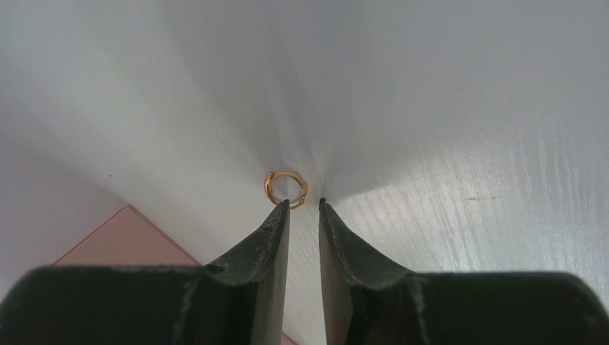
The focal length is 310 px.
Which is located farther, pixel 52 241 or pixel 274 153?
pixel 52 241

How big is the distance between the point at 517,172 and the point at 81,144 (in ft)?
0.71

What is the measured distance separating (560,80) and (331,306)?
0.340 feet

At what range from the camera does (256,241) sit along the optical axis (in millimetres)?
94

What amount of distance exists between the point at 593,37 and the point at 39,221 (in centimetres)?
32.0

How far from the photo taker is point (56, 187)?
0.649 ft

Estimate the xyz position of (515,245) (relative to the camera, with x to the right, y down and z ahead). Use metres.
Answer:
(0.093, 0.032, 0.137)

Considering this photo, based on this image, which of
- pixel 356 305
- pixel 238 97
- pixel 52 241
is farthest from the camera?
pixel 52 241

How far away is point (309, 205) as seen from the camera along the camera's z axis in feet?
0.50

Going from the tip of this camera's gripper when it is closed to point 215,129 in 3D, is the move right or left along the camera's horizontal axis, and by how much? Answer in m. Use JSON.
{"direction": "left", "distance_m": 0.041}

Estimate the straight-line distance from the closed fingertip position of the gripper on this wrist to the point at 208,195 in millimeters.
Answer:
55

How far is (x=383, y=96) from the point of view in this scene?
118mm

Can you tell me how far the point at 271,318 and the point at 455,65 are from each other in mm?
99

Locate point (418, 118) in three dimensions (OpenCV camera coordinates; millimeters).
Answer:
(43, -21, 119)

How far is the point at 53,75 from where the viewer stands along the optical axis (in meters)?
0.15

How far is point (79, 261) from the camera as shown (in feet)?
0.52

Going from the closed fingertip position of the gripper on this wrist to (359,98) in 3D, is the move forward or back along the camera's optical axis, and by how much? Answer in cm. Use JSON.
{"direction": "back", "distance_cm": 2.9}

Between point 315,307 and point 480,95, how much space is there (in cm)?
15.1

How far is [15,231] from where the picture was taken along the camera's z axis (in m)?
0.24

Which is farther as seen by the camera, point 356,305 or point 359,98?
point 359,98

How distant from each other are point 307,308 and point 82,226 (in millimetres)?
165

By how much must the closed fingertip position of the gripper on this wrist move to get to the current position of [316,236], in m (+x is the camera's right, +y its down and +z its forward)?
(0.006, 0.016, 0.014)

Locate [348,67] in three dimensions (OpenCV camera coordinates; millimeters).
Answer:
(16, -39, 116)

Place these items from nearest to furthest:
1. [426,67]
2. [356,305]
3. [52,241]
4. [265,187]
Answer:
1. [356,305]
2. [426,67]
3. [265,187]
4. [52,241]

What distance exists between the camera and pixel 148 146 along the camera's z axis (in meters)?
0.16

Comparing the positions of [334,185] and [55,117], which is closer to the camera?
[334,185]

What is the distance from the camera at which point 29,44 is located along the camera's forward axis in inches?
5.76
